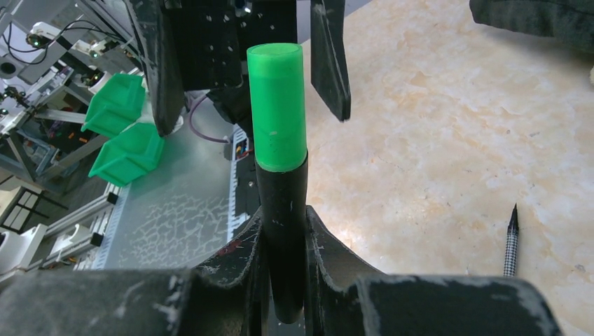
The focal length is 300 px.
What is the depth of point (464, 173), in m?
0.364
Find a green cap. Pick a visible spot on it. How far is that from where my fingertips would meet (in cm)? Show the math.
Where the fingertips would meet: at (288, 212), depth ≈ 14.9 cm
Green cap: at (275, 59), depth ≈ 7.2 cm
Ahead = object depth - fingertip depth = 7.2 - 14.9 = -7.7 cm
Right of the fingertips ≈ -0.1 cm
Down from the fingertips ≈ -4.7 cm
Straight-line distance = √(ahead² + right² + down²) = √((-7.7)² + (-0.1)² + (-4.7)²) = 9.0 cm
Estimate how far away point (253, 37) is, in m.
0.207
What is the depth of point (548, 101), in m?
0.360
